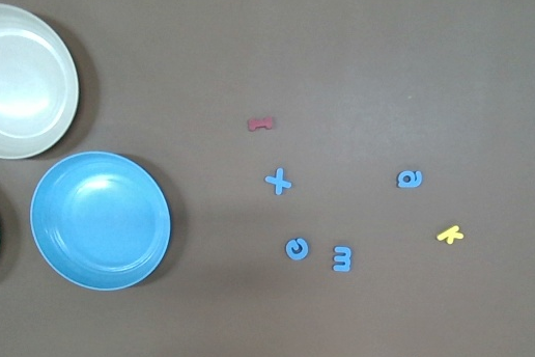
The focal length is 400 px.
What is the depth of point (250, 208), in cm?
58.0
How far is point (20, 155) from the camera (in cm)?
55.0
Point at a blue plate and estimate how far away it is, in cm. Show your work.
Location: (101, 222)
Edge pixels: (31, 221), (169, 221)
Size in the image = 169 - 31 = 138 px
Physical size ≈ 19.5 cm
Distance = focal length · physical size / size in the image = 400 · 19.5 / 138 = 56.5 cm
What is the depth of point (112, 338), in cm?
61.2
